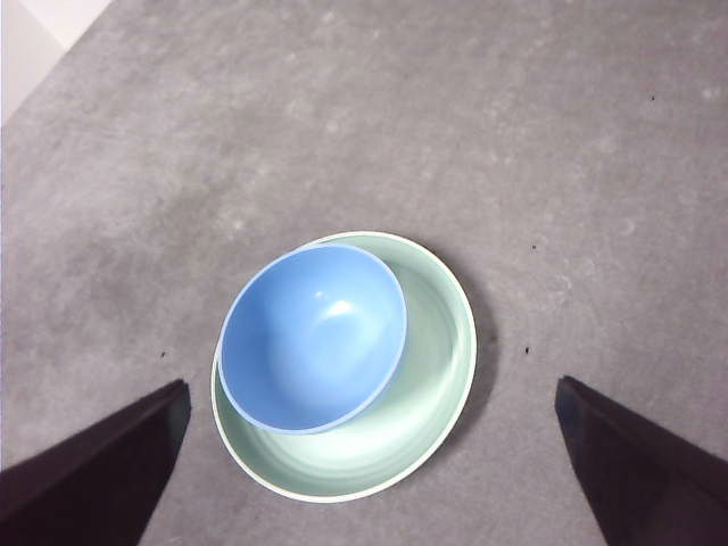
Operator: How should I move, left or right, to get my gripper in line with the plate at x=432, y=387?
Robot: Right
Operator: I need to center on the bowl at x=311, y=337. Shift left or right?
Robot: Left
Operator: what is distance of the bowl at x=311, y=337 to the camera
I need it in cm.
Robot: 40.3 centimeters
Operator: Tell me whether the jaws would still fall short of the plate at x=432, y=387 once pushed 40 centimeters along their axis. Answer yes or no.
Robot: No
